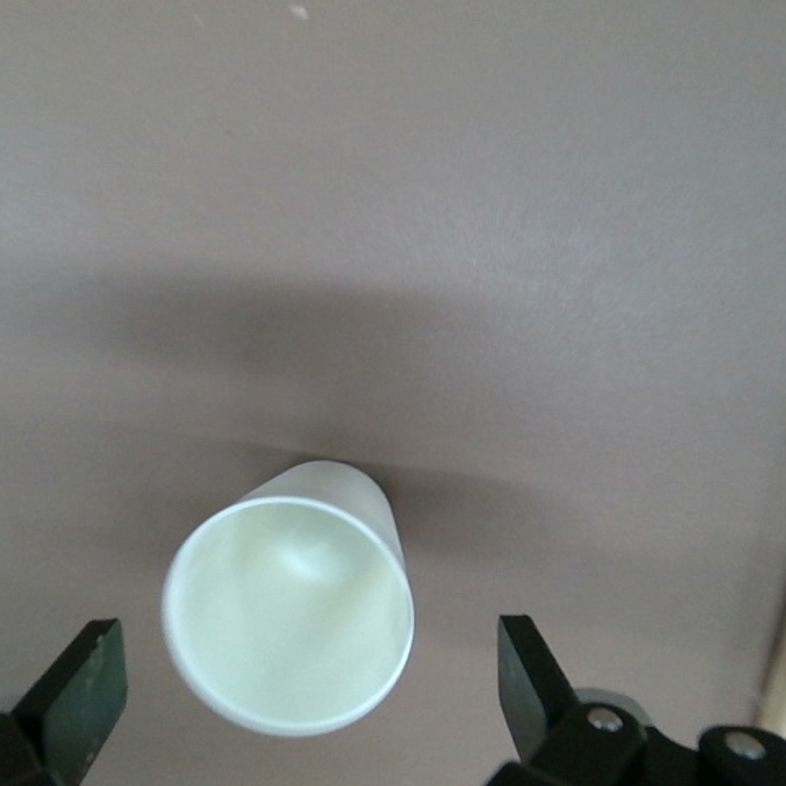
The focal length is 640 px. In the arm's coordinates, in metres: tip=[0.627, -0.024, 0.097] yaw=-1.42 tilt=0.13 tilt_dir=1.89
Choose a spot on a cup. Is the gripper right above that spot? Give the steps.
Cup: at (325, 560)
Where the gripper would land: (354, 506)
Offset right in the image ≈ -0.012 m
Offset up in the image ≈ -0.021 m
Image right, in the arm's axes = (cos(yaw), sin(yaw)) = (cos(-1.42), sin(-1.42)) = (0.150, -0.989)
Image up, in the arm's axes = (-sin(yaw), cos(yaw)) = (0.989, 0.150)
Move = offset right × image right + offset up × image up = -0.012 × (0.150, -0.989) + (-0.021) × (0.989, 0.150) = (-0.023, 0.009) m
Goal = tip + move = (0.627, -0.024) + (-0.023, 0.009) = (0.604, -0.015) m
Distance to move = √((-0.023)² + 0.009²) = 0.025 m
Lined up (within 0.02 m)? 0.025 ≥ 0.02, so no
